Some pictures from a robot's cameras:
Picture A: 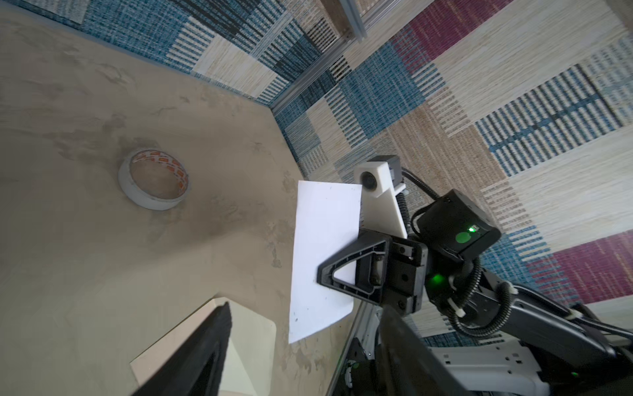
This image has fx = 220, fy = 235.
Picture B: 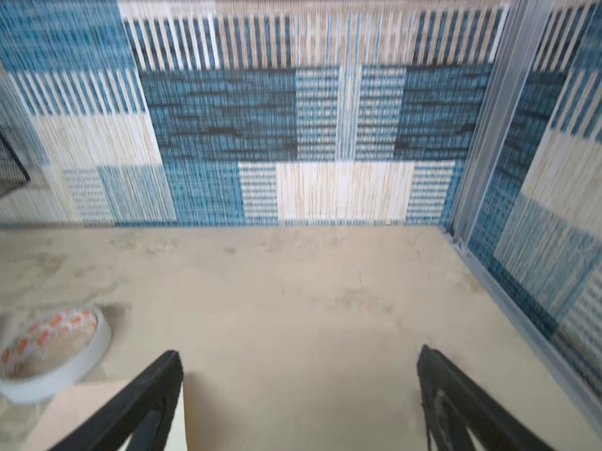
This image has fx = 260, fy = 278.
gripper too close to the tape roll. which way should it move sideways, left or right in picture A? right
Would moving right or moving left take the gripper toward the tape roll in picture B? left
